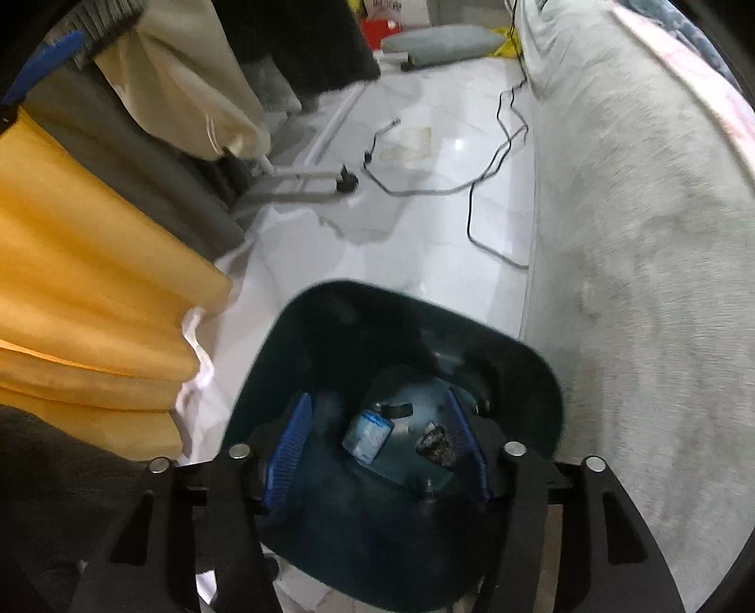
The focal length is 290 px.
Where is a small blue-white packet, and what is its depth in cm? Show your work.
Position in the image: (368, 436)
Endpoints: (349, 427), (383, 446)
Apparent size = √((383 - 349)² + (446 - 427)²) = 39 px
Actual size ≈ 5.9 cm
Distance from the camera = focal length × actual size / apparent size = 290 × 5.9 / 39 = 43.9 cm
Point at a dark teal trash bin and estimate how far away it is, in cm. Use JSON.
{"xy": [533, 377], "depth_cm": 17.2}
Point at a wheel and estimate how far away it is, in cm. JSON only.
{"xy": [347, 184], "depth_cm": 58.2}
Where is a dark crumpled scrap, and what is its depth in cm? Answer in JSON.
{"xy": [437, 446], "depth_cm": 39.6}
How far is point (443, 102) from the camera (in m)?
0.658
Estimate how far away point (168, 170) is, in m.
0.359
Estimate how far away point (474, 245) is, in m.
0.502
